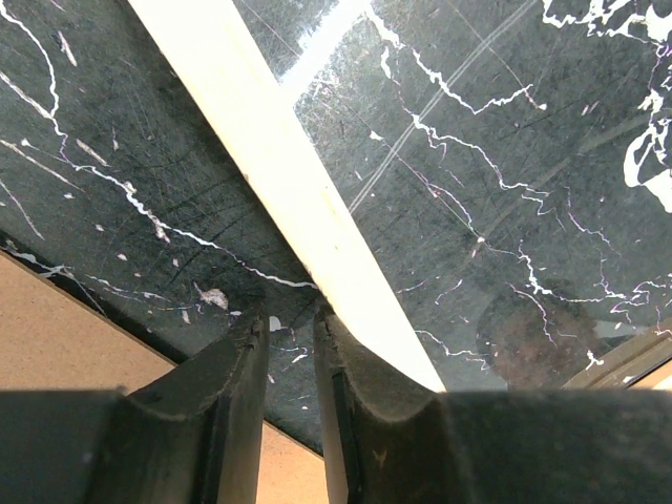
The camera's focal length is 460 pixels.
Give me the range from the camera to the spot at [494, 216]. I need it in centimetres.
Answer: 16.5
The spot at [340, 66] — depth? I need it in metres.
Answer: 0.124
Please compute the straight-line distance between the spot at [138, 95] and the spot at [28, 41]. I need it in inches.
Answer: 1.0
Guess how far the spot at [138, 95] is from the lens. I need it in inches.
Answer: 4.3
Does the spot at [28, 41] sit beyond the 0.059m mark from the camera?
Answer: Yep.
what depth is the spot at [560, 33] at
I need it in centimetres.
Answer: 14.3
